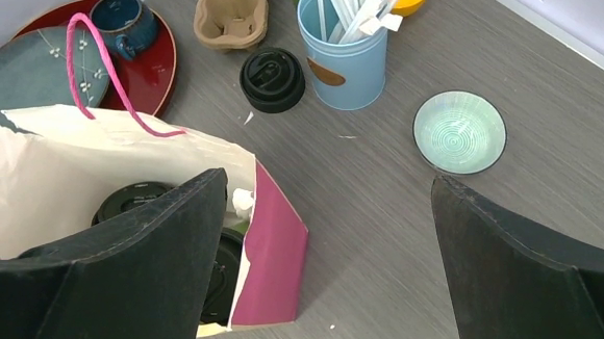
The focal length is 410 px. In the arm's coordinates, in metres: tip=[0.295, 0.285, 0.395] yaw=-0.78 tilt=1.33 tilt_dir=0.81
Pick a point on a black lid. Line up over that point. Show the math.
Black lid: pixel (272, 73)
Where the gripper would land: (353, 286)
Error right in the picture ≈ -0.107 m
Error up in the picture ≈ 0.271 m
Picture right, in the arm's axes = (cos(yaw), sin(yaw)) = (cos(-0.78), sin(-0.78)) = (0.711, -0.703)
Picture up, in the arm's axes = (-sin(yaw), cos(yaw)) = (0.703, 0.711)
Move = error right × picture right + error up × picture up = -0.107 × (0.711, -0.703) + 0.271 × (0.703, 0.711) = (0.114, 0.268) m
Target = tip + move = (0.295, 0.285) + (0.114, 0.268) = (0.409, 0.553) m
Distance to move = √(0.114² + 0.268²) = 0.291 m
Already lined up (within 0.02 m)? 0.291 ≥ 0.02, so no
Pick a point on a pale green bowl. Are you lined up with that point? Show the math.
Pale green bowl: pixel (459, 129)
Where the gripper would land: (353, 286)
Error right in the picture ≈ 0.141 m
Error up in the picture ≈ 0.189 m
Picture right, in the arm's axes = (cos(yaw), sin(yaw)) = (cos(-0.78), sin(-0.78)) = (0.711, -0.703)
Picture up, in the arm's axes = (-sin(yaw), cos(yaw)) = (0.703, 0.711)
Move = error right × picture right + error up × picture up = 0.141 × (0.711, -0.703) + 0.189 × (0.703, 0.711) = (0.233, 0.035) m
Target = tip + move = (0.295, 0.285) + (0.233, 0.035) = (0.528, 0.320) m
Distance to move = √(0.233² + 0.035²) = 0.236 m
Lined up (within 0.02 m)? 0.236 ≥ 0.02, so no
